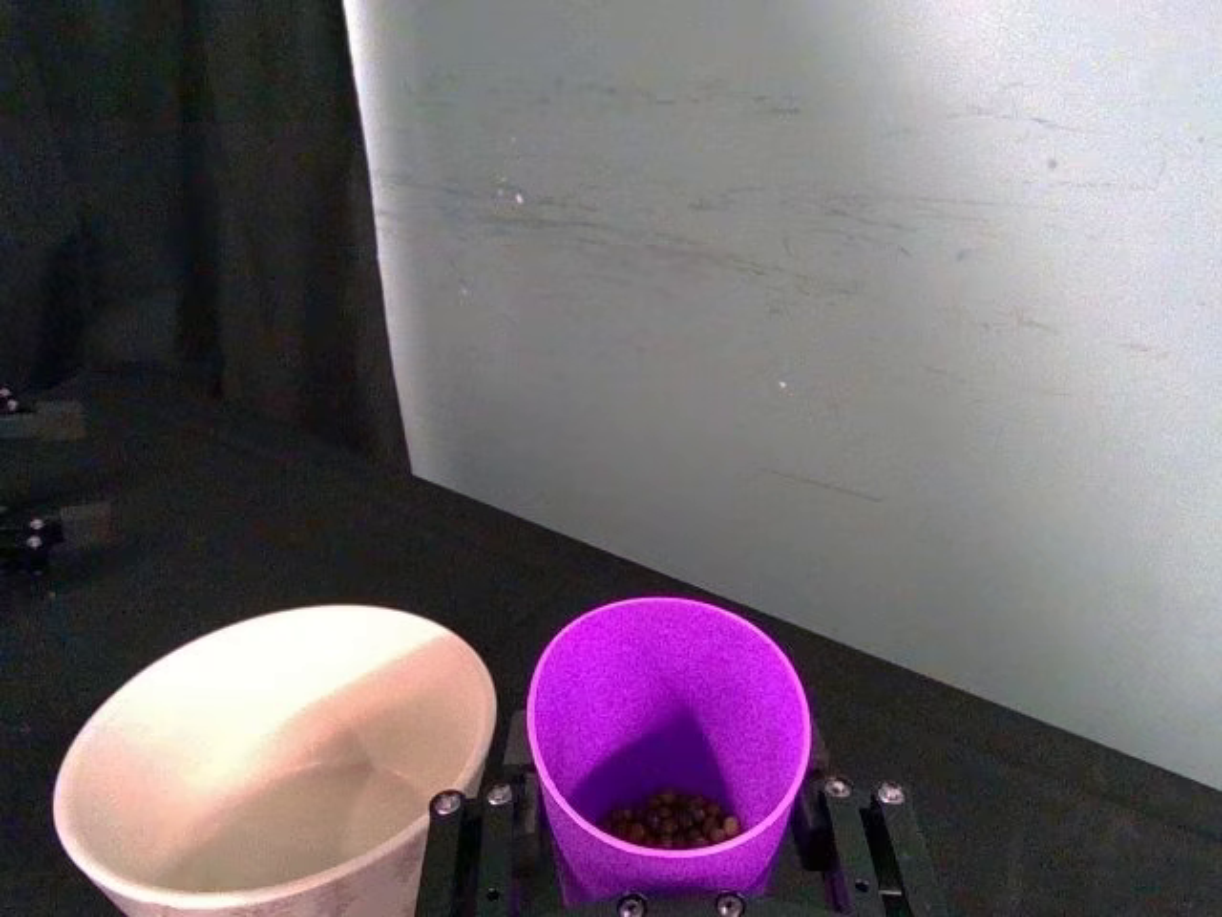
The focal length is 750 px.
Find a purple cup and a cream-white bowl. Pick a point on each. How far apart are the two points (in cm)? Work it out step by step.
Purple cup: pixel (655, 692), depth ≈ 16.4 cm
Cream-white bowl: pixel (256, 778), depth ≈ 29.6 cm
Gap in the image plane ≈ 16.8 cm
Depth gap = 29.6 - 16.4 = 13.2 cm
Straight-line distance = √(gap in the image plane² + depth gap²) = √(16.8² + 13.2²) = 21.4 cm
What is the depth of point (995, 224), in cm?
57.0
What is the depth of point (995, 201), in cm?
56.5
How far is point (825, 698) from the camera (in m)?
0.382
